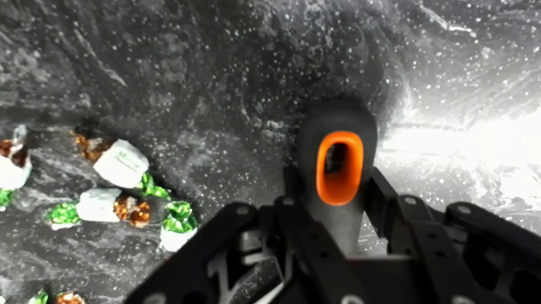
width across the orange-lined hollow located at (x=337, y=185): 0.02 m.
